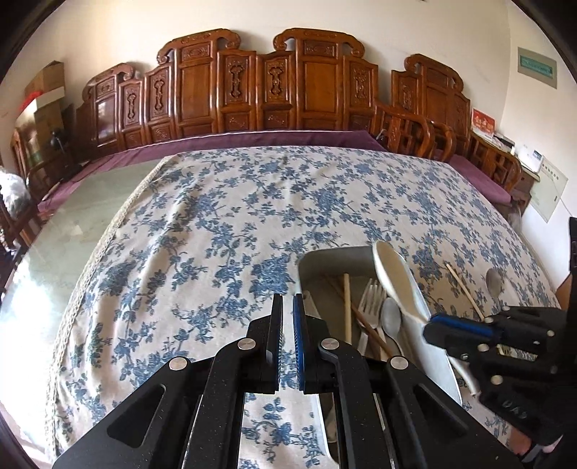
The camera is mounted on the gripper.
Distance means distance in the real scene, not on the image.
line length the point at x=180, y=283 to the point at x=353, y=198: 332 mm
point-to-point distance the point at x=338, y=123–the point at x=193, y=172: 969 mm
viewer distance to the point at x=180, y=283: 257 mm
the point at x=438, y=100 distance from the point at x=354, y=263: 1539 mm
